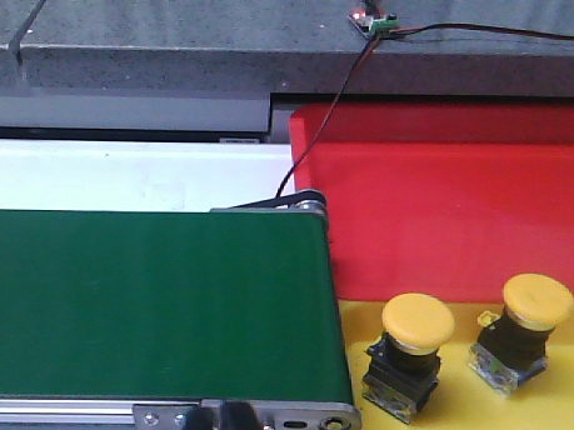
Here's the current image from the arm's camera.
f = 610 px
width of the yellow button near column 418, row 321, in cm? 3.6
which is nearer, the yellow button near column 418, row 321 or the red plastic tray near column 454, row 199 yellow button
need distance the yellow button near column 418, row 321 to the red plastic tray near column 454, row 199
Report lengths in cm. 24.0
